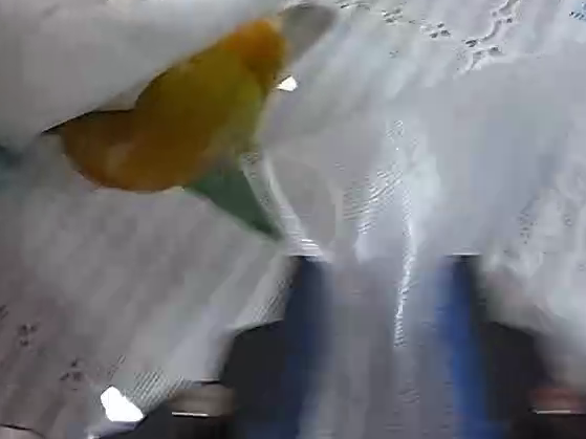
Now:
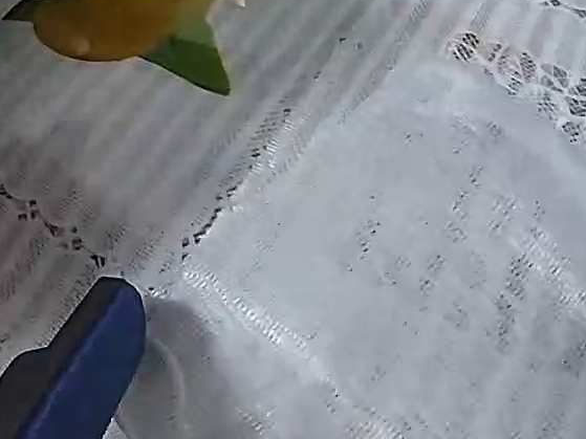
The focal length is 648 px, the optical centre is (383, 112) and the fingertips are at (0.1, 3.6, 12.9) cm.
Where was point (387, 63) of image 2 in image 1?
[458, 197]
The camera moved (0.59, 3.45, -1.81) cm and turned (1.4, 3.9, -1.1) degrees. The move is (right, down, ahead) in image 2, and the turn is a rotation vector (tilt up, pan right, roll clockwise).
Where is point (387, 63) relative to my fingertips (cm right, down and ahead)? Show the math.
In image 1: (458, 197)
Lens distortion: small
Without the rotation = (458, 197) rotated by (-1.4, -3.9, 1.1) degrees = (412, 214)
Parallax in y = 214 − 63 = 151 px
Pixels from centre = 214 − 112 = 102 px
Depth = (focal length × move down − pixels from centre × move ahead) ÷ parallax = (648 × 3.45 − 102 × (-1.81)) ÷ 151 = (2235.6 − (-184.62)) ÷ 151 = 2420.22 ÷ 151 = 16.0 cm
Right of the camera = (x − centre x) × depth ÷ focal length = (387 − 383) × 16.0 ÷ 648 = 0.1 cm
Down from the camera = (y − centre y) × depth ÷ focal length = (63 − 112) × 16.0 ÷ 648 = -1.2 cm
Offset = (right, down, depth) − fingertips = (0.1, -1.2, 16.0) − (0.1, 3.6, 12.9) = (0.0, -4.8, 3.1) cm
Would closing now pinch that exact spot? no
